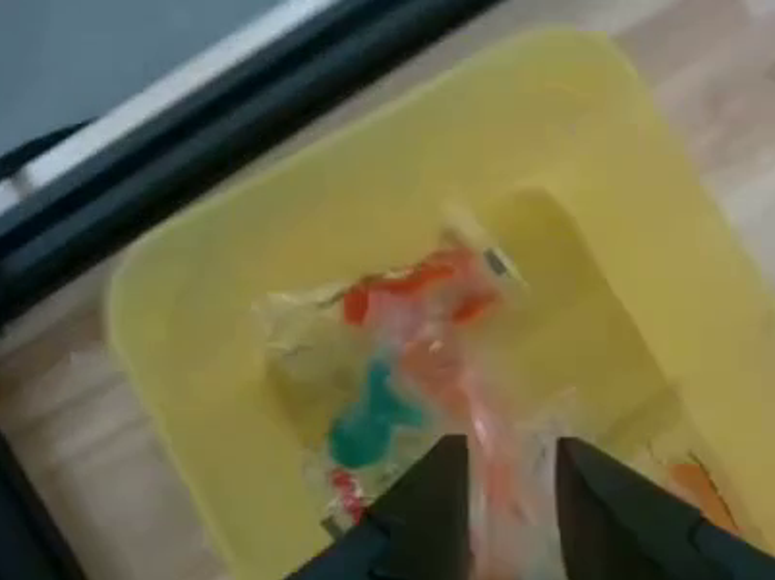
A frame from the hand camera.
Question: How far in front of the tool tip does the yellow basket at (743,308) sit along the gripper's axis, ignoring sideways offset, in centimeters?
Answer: Roughly 4.6 centimeters.

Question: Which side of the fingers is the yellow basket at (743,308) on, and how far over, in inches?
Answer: 2.2 inches right.

